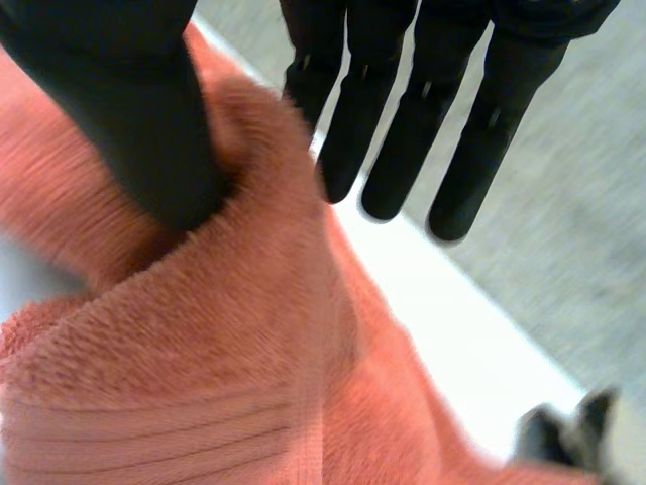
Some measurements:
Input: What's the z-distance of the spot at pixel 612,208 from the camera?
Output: about 45.6 centimetres
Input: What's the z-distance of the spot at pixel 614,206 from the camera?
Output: about 45.5 centimetres
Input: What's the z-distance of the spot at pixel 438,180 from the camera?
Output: about 56.3 centimetres
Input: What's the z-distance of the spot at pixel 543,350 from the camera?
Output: about 51.9 centimetres
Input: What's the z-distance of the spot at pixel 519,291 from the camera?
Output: about 52.4 centimetres
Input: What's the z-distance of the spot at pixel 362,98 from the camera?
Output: about 13.3 centimetres
